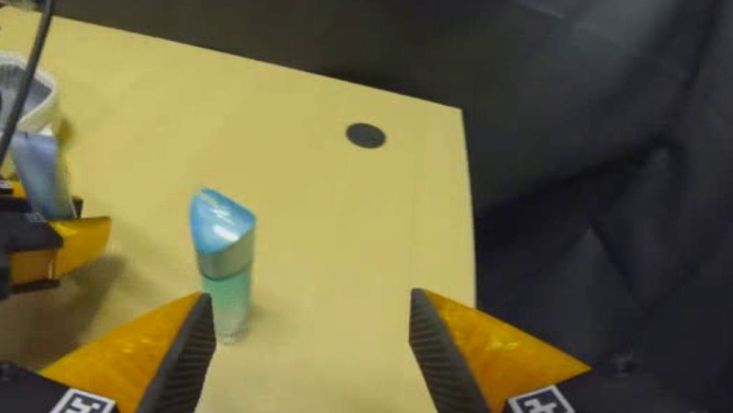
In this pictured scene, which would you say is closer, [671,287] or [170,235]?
[170,235]

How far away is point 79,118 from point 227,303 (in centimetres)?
43.4

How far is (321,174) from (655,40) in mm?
613

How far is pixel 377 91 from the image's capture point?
2.466 feet

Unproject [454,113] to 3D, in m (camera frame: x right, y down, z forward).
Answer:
(0.149, -0.170, 0.745)

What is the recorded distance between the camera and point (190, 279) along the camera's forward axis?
41.1 centimetres

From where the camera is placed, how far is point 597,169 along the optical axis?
0.845 meters

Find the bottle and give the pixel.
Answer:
(222,262)

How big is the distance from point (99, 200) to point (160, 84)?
285 millimetres

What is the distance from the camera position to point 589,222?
96.5cm

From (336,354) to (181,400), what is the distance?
299 millimetres

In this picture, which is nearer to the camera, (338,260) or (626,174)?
(338,260)

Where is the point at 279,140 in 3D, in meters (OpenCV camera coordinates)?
(-0.113, -0.098, 0.596)

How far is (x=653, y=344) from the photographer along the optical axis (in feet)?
2.540

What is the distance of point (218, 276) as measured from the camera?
0.278 metres

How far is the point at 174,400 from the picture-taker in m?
0.100

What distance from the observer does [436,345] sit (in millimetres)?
126
